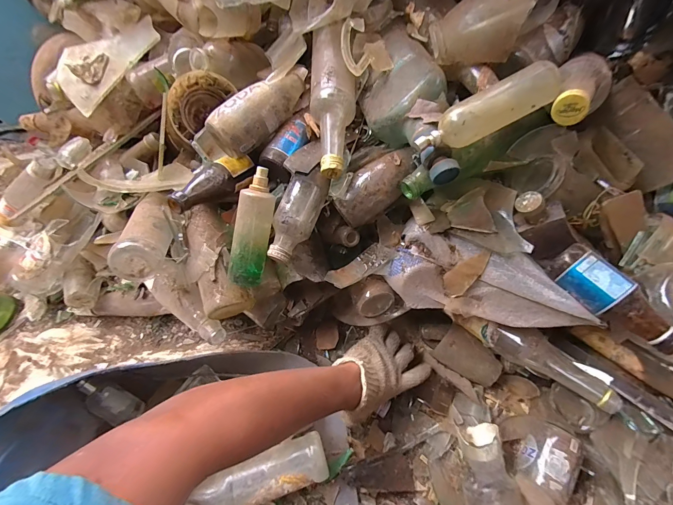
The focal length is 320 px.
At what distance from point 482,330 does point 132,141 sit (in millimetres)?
660

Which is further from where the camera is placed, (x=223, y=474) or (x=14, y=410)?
(x=223, y=474)

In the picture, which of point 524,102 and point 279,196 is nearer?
point 524,102

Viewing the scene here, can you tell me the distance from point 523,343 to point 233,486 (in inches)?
16.95

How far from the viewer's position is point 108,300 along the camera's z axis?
1.915 ft

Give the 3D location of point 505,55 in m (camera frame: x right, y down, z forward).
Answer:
(0.187, -0.219, 0.351)

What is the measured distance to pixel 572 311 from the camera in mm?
373

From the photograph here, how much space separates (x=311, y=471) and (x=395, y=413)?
15.8 cm

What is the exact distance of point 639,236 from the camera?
1.235ft

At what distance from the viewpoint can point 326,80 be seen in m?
0.40

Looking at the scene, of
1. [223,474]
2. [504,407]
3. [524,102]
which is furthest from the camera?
[504,407]

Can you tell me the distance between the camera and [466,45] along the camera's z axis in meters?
0.36

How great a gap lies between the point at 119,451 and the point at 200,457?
0.05 meters

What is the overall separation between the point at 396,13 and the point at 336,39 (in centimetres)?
10.1

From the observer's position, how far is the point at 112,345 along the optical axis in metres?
0.59

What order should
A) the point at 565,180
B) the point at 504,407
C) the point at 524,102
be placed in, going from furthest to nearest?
the point at 504,407 > the point at 565,180 > the point at 524,102

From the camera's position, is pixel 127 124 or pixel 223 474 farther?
pixel 127 124

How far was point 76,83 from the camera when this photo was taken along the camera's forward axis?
0.50 m

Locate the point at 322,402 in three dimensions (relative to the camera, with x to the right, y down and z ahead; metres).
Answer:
(-0.015, 0.159, 0.337)

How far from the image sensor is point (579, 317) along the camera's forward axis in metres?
0.37

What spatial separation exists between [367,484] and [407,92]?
52.2 centimetres

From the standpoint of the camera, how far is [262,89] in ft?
1.31

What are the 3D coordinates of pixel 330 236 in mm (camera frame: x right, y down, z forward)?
(-9, -24, 471)
